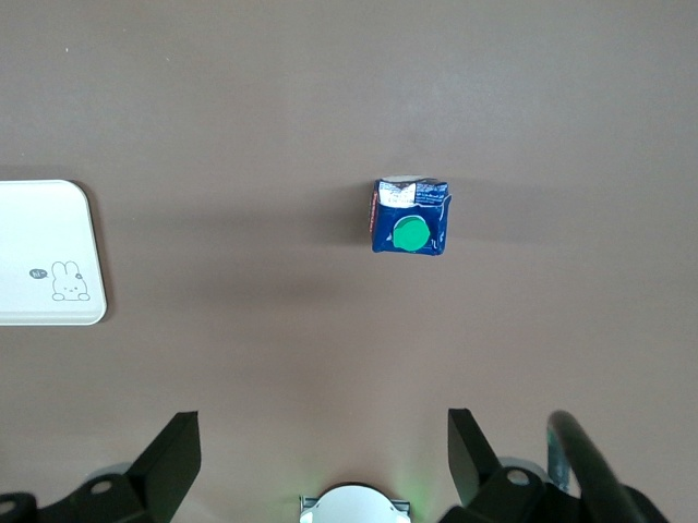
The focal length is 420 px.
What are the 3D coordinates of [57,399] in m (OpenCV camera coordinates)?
(-0.487, 0.226, 0.692)

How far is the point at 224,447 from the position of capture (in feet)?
2.29

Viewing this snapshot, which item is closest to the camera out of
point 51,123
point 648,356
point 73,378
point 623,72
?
point 623,72

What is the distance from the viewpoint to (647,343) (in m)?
0.61

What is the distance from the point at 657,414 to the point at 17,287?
99.4 cm

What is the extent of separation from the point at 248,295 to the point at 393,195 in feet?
1.08

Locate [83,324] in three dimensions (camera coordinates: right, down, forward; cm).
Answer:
(-41.3, 9.4, 64.5)

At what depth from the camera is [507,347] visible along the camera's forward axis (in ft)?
2.04

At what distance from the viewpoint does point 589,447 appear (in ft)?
0.39

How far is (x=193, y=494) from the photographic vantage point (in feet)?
2.39

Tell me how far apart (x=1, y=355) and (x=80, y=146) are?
1.235 ft

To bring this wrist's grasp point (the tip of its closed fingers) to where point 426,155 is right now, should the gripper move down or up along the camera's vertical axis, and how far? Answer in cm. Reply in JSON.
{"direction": "up", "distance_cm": 20.3}

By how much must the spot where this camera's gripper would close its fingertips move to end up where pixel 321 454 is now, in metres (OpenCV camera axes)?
(-0.039, 0.256, 0.528)

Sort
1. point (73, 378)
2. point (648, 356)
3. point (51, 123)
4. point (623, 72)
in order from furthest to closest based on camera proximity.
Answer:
point (73, 378), point (648, 356), point (51, 123), point (623, 72)

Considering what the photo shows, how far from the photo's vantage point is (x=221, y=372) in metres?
0.66

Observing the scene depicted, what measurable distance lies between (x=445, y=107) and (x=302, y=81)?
0.19m

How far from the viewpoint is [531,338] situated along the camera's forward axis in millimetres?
617

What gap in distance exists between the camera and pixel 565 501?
4.07 inches

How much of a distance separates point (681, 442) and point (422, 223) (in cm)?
60.7

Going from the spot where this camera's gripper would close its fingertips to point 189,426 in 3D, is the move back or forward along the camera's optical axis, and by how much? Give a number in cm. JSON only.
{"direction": "back", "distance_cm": 2.5}

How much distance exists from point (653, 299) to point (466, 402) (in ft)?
1.00

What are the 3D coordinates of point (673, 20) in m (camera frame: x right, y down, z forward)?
(0.384, -0.291, 0.501)

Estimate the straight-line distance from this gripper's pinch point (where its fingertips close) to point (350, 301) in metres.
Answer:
0.45

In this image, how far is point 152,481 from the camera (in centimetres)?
11.4

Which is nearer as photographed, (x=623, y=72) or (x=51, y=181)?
(x=623, y=72)

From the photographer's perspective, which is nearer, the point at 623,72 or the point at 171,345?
the point at 623,72
